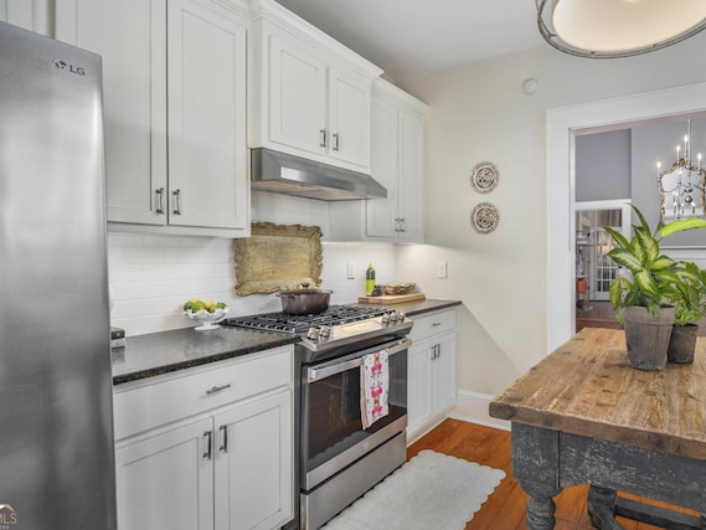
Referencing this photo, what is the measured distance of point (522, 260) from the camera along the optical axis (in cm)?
342

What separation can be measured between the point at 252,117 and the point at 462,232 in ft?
6.73

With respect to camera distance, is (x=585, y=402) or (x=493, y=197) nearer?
(x=585, y=402)

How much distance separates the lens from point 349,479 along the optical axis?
7.73ft

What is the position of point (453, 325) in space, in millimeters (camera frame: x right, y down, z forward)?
(796, 483, 3634)

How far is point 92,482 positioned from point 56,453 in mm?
139

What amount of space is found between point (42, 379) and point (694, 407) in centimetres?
164

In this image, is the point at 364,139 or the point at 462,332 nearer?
the point at 364,139

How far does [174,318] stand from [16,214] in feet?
4.22

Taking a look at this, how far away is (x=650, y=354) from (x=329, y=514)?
1602 mm

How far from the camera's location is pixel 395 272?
4025 mm

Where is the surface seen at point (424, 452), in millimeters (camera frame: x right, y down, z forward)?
(478, 1250, 3044)

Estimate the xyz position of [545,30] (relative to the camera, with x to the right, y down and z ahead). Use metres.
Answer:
(0.61, -0.74, 1.46)

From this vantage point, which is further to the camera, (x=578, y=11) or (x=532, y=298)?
(x=532, y=298)

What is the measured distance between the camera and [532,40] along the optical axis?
3.22 metres

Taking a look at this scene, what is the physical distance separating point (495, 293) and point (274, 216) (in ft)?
6.00

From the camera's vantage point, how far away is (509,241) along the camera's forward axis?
3.47m

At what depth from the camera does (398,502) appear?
2.43 meters

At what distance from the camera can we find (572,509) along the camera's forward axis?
2394mm

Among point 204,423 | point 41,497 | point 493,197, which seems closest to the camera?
point 41,497

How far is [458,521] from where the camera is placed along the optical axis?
2.27 m

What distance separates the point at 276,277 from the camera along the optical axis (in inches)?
109

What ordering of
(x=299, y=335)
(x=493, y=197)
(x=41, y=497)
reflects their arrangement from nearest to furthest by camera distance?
(x=41, y=497), (x=299, y=335), (x=493, y=197)
